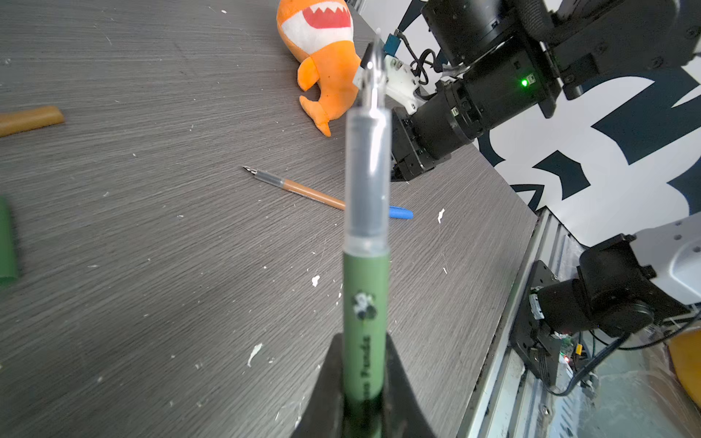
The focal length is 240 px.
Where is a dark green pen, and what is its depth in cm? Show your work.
Pixel: (366, 288)
Endpoints: (344, 237), (387, 238)
Apparent size = √((387 − 344)² + (238 − 237)²) = 43 px
Physical size ≈ 1.0 cm
Distance from the camera = focal length × physical size ÷ apparent size = 240 × 1.0 ÷ 43 = 5.6 cm
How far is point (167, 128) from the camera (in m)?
0.249
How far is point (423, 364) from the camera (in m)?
0.255
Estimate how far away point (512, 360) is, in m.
0.309
